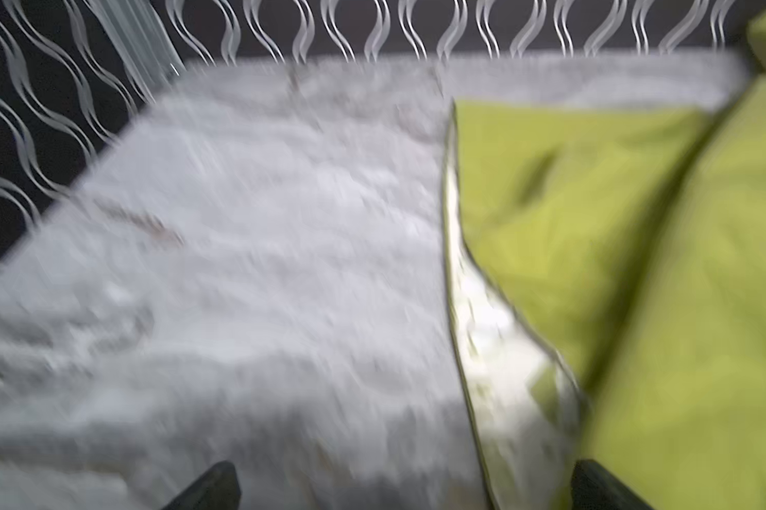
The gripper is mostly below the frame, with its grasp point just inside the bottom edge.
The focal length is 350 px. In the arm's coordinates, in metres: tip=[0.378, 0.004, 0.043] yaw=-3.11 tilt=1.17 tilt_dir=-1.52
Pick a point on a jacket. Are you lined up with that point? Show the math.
Jacket: pixel (725, 314)
Going straight down, the gripper lands at: (411, 509)
Error right in the image ~ 0.120 m
Error up in the image ~ 0.052 m
Image right, in the arm's axes = (cos(yaw), sin(yaw)) = (cos(-3.11), sin(-3.11)) = (-1.000, -0.032)
Image up, in the arm's axes = (-sin(yaw), cos(yaw)) = (0.032, -1.000)
Move = error right * image right + error up * image up = 0.120 * (-1.000, -0.032) + 0.052 * (0.032, -1.000) = (-0.118, -0.056) m
New position = tip + move = (0.378, 0.004) + (-0.118, -0.056) = (0.260, -0.052) m
Length of the move = sqrt((-0.118)**2 + (-0.056)**2) = 0.131 m
Lined up (within 0.02 m)? 0.131 >= 0.02, so no
